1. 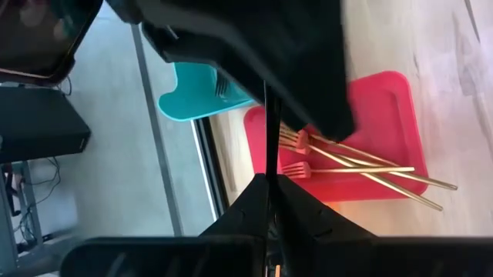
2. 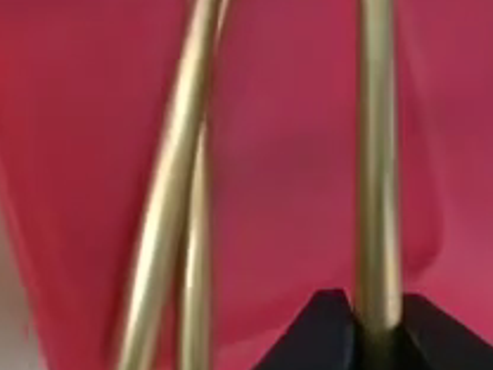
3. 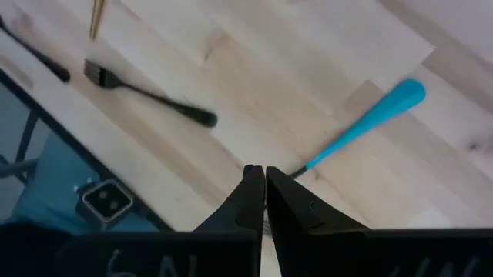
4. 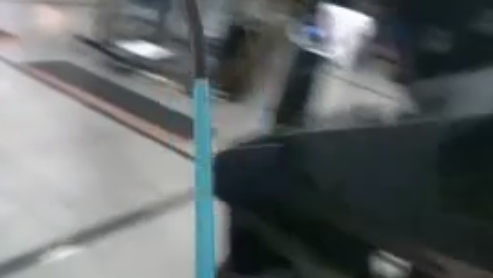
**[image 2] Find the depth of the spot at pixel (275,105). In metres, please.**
0.21

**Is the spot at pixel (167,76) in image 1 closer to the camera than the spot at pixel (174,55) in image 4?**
Yes

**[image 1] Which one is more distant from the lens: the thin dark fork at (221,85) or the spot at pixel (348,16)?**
thin dark fork at (221,85)

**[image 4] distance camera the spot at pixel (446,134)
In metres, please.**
0.15

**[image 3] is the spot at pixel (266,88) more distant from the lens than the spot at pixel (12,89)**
No

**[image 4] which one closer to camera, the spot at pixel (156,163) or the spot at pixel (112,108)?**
spot at pixel (156,163)

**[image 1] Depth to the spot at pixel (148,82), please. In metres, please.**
1.72

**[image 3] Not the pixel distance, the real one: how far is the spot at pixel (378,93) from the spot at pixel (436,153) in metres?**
0.07

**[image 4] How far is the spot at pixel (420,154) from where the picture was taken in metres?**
0.15

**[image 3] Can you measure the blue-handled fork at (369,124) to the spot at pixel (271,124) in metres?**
0.08

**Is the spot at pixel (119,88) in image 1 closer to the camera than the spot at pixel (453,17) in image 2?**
No

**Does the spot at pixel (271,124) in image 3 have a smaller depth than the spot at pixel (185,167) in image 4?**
Yes

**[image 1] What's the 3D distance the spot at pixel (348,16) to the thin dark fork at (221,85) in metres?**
0.20

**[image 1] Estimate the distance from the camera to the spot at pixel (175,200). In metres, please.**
1.70

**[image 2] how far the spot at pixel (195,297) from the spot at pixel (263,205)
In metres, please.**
0.04

